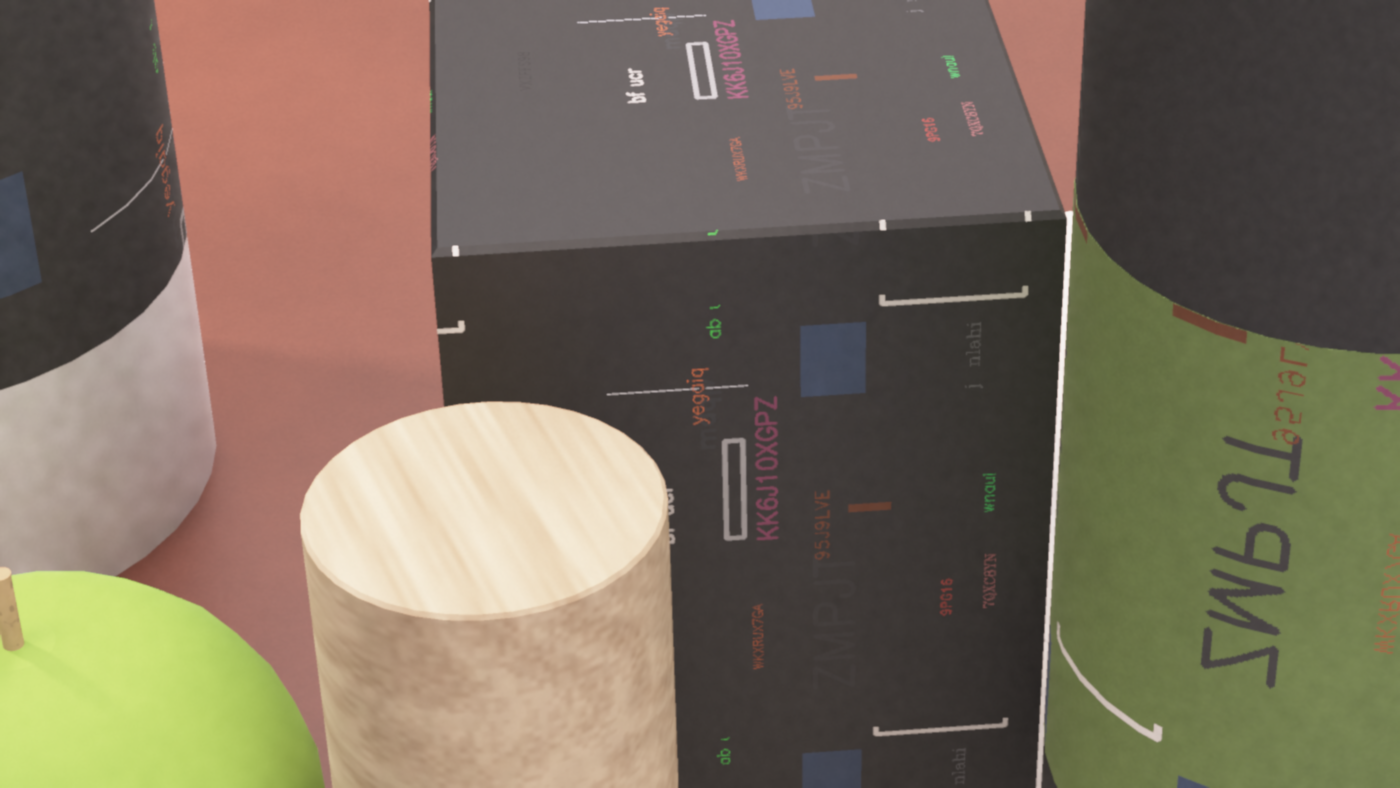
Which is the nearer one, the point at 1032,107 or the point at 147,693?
the point at 147,693

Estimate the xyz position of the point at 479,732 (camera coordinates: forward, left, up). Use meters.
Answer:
(0.304, 0.023, -0.035)

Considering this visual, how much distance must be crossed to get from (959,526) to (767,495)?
2.5 cm

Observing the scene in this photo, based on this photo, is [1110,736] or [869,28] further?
[869,28]

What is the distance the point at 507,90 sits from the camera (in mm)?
365

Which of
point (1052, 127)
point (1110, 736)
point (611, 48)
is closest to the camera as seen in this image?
point (1110, 736)

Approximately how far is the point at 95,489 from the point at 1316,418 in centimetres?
21.3

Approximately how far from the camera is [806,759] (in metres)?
0.38

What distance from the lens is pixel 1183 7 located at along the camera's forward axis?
27.6cm

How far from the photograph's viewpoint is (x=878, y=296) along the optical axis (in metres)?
0.34

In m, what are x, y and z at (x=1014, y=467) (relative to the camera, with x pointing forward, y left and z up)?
(0.357, -0.038, -0.009)

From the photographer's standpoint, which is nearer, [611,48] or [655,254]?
[655,254]

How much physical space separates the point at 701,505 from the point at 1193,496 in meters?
0.08

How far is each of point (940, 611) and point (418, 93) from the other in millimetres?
237

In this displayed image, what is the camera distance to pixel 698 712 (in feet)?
1.23

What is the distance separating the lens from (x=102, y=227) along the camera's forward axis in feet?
1.37

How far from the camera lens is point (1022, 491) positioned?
359 millimetres

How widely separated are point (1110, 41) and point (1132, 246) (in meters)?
0.02

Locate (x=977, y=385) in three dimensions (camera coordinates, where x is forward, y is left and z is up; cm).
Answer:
(35.0, -3.3, 0.1)

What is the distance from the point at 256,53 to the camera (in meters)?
0.59

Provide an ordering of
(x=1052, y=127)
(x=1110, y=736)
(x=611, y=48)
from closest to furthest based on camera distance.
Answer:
(x=1110, y=736) < (x=611, y=48) < (x=1052, y=127)

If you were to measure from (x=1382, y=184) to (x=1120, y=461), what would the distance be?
0.05 m

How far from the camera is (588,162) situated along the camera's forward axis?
0.35 meters
